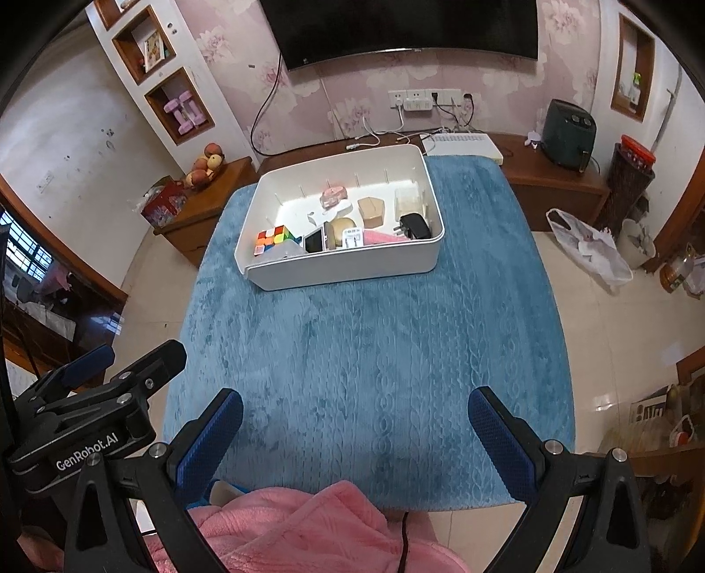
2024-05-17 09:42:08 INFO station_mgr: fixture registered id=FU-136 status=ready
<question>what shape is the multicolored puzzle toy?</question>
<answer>It's a cube.</answer>
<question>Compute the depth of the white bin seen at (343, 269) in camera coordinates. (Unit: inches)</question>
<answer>About 15.0in</answer>
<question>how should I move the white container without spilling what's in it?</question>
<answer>Keep it level and lift it slowly with support on both sides, since it's open on top with loose items inside.</answer>
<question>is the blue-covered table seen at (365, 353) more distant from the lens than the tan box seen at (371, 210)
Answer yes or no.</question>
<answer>No</answer>
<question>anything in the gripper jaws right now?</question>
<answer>No, nothing.</answer>
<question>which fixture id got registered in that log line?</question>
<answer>The registered fixture id is FU-136.</answer>
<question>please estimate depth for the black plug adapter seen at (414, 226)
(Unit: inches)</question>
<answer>About 16.2in</answer>
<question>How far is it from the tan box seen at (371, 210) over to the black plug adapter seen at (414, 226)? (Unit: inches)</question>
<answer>About 3.3in</answer>
